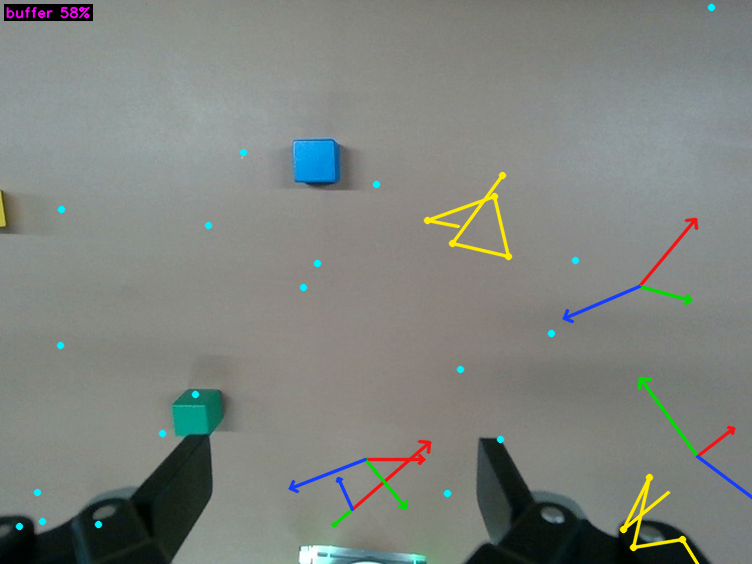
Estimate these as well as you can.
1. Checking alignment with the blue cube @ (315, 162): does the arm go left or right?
For the blue cube @ (315, 162), it's left.
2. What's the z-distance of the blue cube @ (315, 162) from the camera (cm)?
Somewhere near 53.4 centimeters.
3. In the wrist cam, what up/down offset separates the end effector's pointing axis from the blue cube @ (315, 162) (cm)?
15.9 centimeters up in the tool frame.
